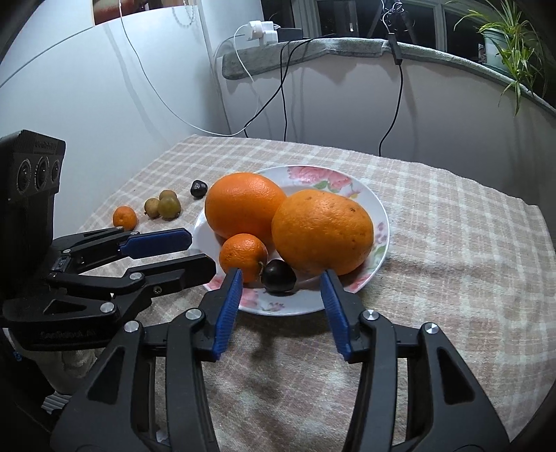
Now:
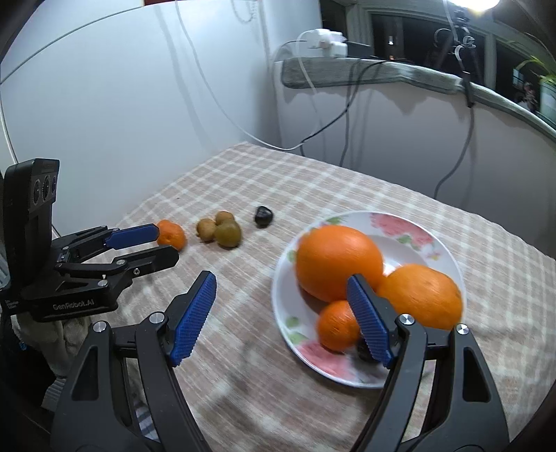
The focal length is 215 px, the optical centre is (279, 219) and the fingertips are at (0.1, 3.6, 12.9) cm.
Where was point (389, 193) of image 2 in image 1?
[318, 154]
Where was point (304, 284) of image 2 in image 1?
[214, 228]
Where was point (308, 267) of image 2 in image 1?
[212, 209]
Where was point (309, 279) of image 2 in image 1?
[214, 220]
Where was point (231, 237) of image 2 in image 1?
[170, 209]
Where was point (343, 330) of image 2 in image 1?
[235, 256]
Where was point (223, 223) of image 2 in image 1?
[163, 198]
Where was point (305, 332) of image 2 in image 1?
[217, 269]
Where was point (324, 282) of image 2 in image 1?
[227, 220]
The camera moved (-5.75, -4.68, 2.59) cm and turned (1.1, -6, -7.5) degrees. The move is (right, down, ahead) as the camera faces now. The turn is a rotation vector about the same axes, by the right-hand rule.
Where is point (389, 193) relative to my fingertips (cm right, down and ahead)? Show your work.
Same point in image 1: (318, 154)
Lens distortion: too large to triangulate
Depth ≈ 29.4 cm
Right of the camera ≈ 16.6 cm
Down from the camera ≈ -4.0 cm
Offset = (right, down, depth) − fingertips = (16.6, -4.0, 29.4) − (0.1, 3.6, 12.9) = (16.5, -7.6, 16.5) cm
Between the fingers? no
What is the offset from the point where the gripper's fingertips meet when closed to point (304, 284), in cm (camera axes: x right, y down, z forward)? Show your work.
Same point in image 1: (214, 228)
Lens distortion: small
Without the rotation = (214, 228) rotated by (-1.1, 6, 7.5) degrees = (237, 225)
Shift in x = 237 − 304 = -67 px
Pixels from centre = 237 − 279 = -42 px
Depth = (focal length × move right − pixels from centre × move ahead) / shift = (215 × (-5.75) − (-42) × 2.59) / (-67) = (-1236.25 − (-108.78)) / (-67) = -1127.47 / (-67) = 16.8 cm
Right of the camera ≈ 2.0 cm
Down from the camera ≈ 5.3 cm
Offset = (right, down, depth) − fingertips = (2.0, 5.3, 16.8) − (0.1, 3.6, 12.9) = (1.9, 1.7, 3.9) cm
Between the fingers? no
